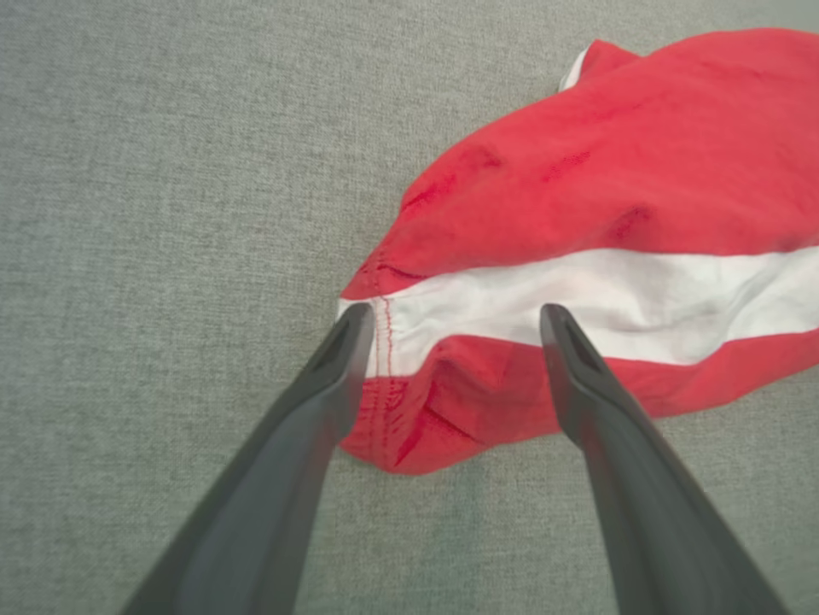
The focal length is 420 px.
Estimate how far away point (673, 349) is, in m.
0.127
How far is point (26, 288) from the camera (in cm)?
11.3
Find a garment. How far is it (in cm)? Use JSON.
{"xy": [681, 199], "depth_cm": 12.2}
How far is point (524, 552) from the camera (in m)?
0.139
